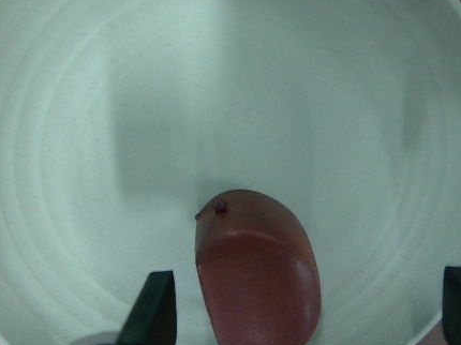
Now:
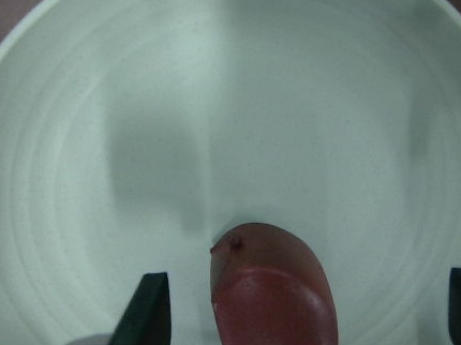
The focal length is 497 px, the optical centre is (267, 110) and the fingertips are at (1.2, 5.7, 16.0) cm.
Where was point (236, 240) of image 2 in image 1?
[221, 205]
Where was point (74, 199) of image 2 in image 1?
[60, 165]
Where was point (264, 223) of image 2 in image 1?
[250, 190]
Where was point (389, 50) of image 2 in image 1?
[378, 22]
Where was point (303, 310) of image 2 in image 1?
[287, 273]
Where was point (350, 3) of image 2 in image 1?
out of view
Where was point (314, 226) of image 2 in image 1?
[299, 194]
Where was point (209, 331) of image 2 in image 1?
[193, 296]
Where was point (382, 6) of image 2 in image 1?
out of view
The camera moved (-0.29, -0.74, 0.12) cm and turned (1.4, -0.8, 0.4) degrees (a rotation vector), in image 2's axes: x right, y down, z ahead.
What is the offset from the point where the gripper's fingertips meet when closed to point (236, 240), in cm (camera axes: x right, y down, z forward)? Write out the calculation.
Same point in image 1: (221, 205)
Lens distortion: small
With the camera's turn undone = (221, 205) rotated by (-1.4, 0.8, -0.4) degrees = (228, 218)
Disparity in y = 218 - 240 = -22 px
Pixels from centre = 218 - 110 = 108 px
Depth = (focal length * move down - pixels from centre * move ahead) / disparity = (497 * (-0.74) - 108 * 0.12) / (-22) = (-367.78 - 12.96) / (-22) = -380.74 / (-22) = 17.3 cm
Right of the camera = (x - centre x) * depth / focal length = (236 - 267) * 17.3 / 497 = -1.1 cm
Down from the camera = (y - centre y) * depth / focal length = (240 - 110) * 17.3 / 497 = 4.5 cm
From the fingertips = (right, down, depth) - fingertips = (-1.1, 4.5, 17.3) - (1.2, 5.7, 16.0) = (-2.3, -1.2, 1.3) cm
Between the fingers? maybe
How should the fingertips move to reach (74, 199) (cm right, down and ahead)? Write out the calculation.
Same point in image 1: (60, 165)
Lens distortion: small
With the camera's turn undone = (60, 165) rotated by (-1.4, 0.8, -0.4) degrees = (68, 178)
Disparity in y = 178 - 199 = -21 px
Pixels from centre = 178 - 110 = 68 px
Depth = (focal length * move down - pixels from centre * move ahead) / disparity = (497 * (-0.74) - 68 * 0.12) / (-21) = (-367.78 - 8.16) / (-21) = -375.94 / (-21) = 17.9 cm
Right of the camera = (x - centre x) * depth / focal length = (74 - 267) * 17.9 / 497 = -7.0 cm
Down from the camera = (y - centre y) * depth / focal length = (199 - 110) * 17.9 / 497 = 3.2 cm
From the fingertips = (right, down, depth) - fingertips = (-7.0, 3.2, 17.9) - (1.2, 5.7, 16.0) = (-8.2, -2.5, 1.9) cm
Between the fingers? no
